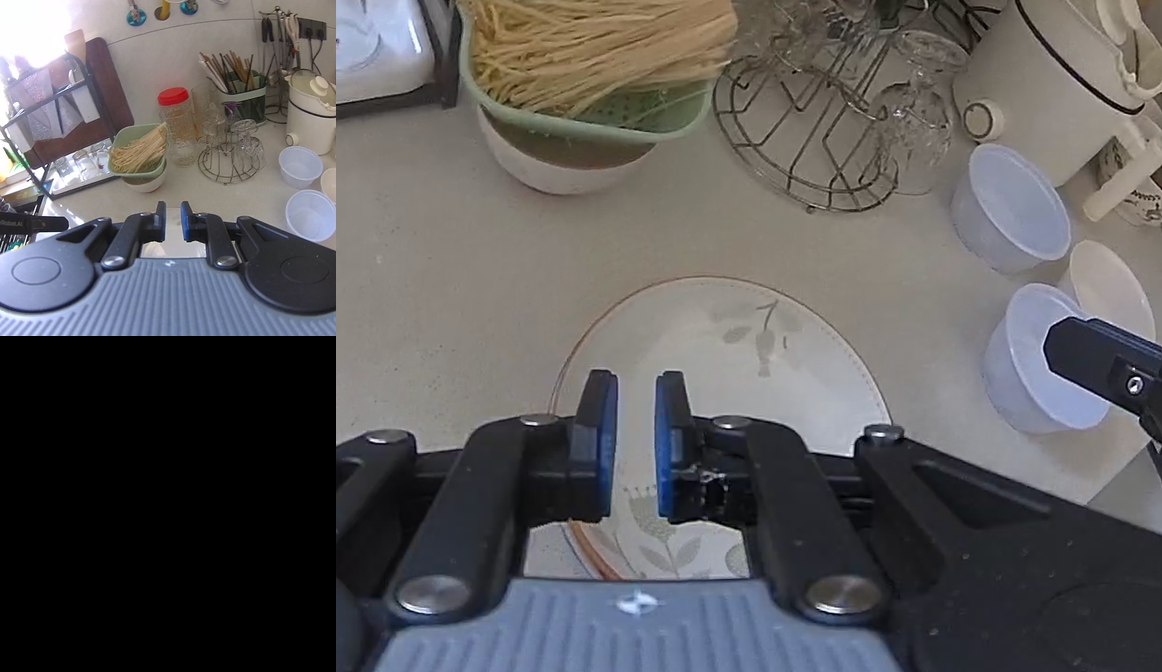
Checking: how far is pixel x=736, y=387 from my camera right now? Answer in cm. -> Around 41.1 cm.
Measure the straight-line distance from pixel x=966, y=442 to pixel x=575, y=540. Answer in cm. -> Around 28.6 cm.
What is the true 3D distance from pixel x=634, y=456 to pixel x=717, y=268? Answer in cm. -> Around 14.8 cm.
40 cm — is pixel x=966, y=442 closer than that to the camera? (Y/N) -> N.
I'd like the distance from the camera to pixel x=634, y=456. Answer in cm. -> Around 36.3 cm.
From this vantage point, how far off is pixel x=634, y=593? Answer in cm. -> Around 6.4 cm.
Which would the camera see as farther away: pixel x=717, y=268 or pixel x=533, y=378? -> Pixel x=717, y=268.
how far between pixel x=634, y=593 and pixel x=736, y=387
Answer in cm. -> Around 34.7 cm.
